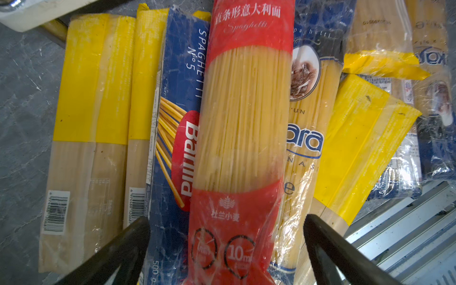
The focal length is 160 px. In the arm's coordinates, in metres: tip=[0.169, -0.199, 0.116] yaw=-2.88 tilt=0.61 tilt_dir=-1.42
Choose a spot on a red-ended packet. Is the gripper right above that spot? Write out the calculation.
Red-ended packet: pixel (244, 111)
Where the gripper would land: (224, 220)
Offset right in the picture: about 0.016 m
Offset up in the picture: about 0.071 m
Picture right, in the arm's axes = (cos(yaw), sin(yaw)) = (cos(-2.88), sin(-2.88)) = (-0.966, -0.259)
Picture up, in the arm's axes = (-sin(yaw), cos(yaw)) = (0.259, -0.966)
Move = offset right * picture right + offset up * picture up = 0.016 * (-0.966, -0.259) + 0.071 * (0.259, -0.966) = (0.003, -0.073) m
New position = tip + move = (0.169, -0.199) + (0.003, -0.073) = (0.172, -0.272) m
Distance to move = sqrt(0.003^2 + (-0.073)^2) = 0.073 m
Lined up (within 0.02 m)? 0.073 >= 0.02, so no
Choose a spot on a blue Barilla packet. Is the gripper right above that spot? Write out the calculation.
Blue Barilla packet: pixel (177, 81)
Where the gripper would land: (224, 220)
Offset right in the picture: about -0.040 m
Offset up in the picture: about 0.103 m
Picture right, in the arm's axes = (cos(yaw), sin(yaw)) = (cos(-2.88), sin(-2.88)) = (-0.966, -0.259)
Picture up, in the arm's axes = (-sin(yaw), cos(yaw)) = (0.259, -0.966)
Move = offset right * picture right + offset up * picture up = -0.040 * (-0.966, -0.259) + 0.103 * (0.259, -0.966) = (0.065, -0.089) m
New position = tip + move = (0.169, -0.199) + (0.065, -0.089) = (0.234, -0.288) m
Distance to move = sqrt(0.065^2 + (-0.089)^2) = 0.110 m
Lined up (within 0.02 m)? 0.110 >= 0.02, so no
